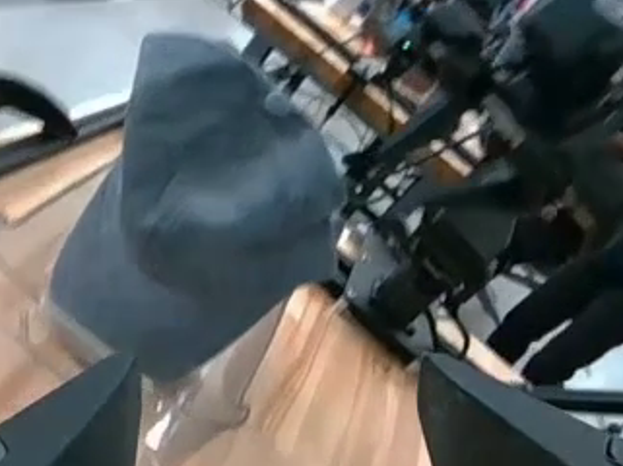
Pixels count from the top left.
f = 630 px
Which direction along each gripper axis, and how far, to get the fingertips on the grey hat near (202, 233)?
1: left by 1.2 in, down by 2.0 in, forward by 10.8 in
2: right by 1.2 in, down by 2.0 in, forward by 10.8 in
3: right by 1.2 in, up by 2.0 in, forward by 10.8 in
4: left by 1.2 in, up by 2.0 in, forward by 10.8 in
1

